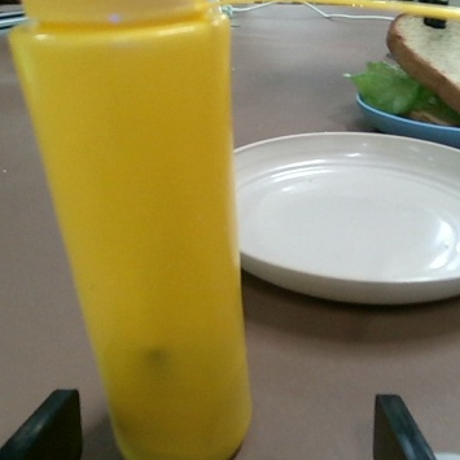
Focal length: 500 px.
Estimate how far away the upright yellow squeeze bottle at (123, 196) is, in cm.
11.7
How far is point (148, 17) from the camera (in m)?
0.093
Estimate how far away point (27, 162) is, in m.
0.405
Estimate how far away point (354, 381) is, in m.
0.195
